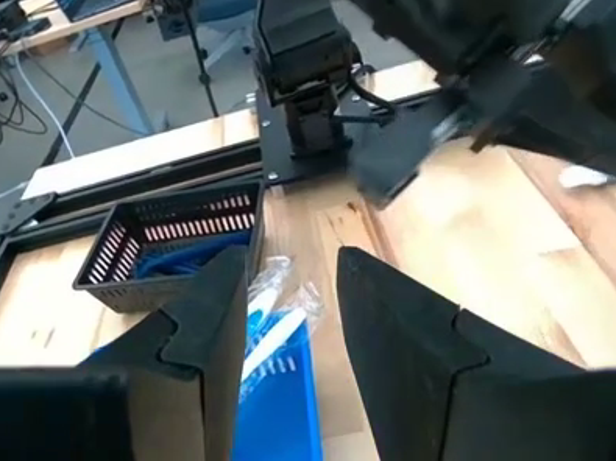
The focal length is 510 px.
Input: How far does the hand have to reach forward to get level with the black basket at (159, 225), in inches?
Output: Roughly 14.3in.
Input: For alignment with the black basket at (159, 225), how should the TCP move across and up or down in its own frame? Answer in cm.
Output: Go 10.0cm left and 15.4cm down.
